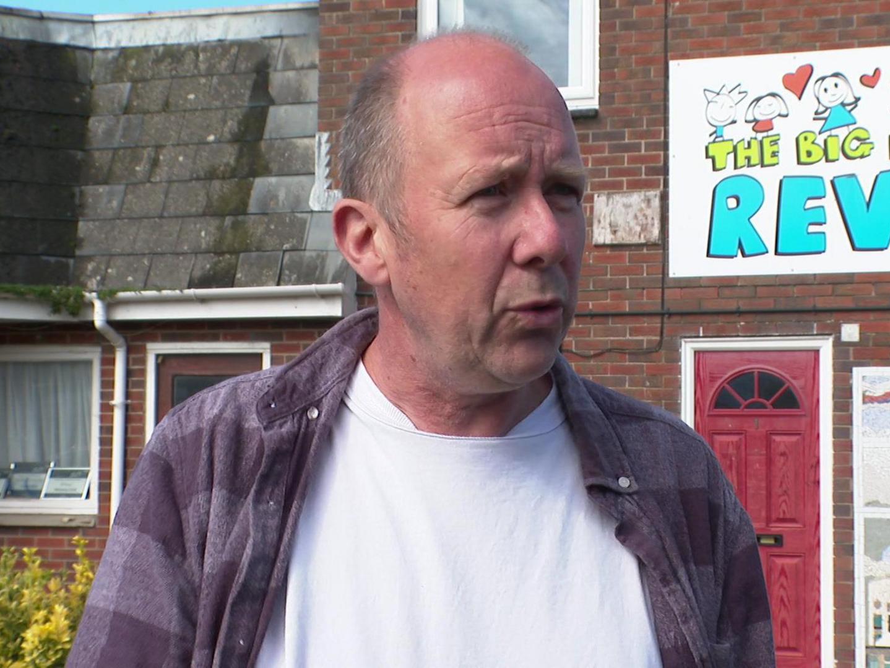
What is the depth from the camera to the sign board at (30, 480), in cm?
857.0
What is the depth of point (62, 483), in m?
8.484
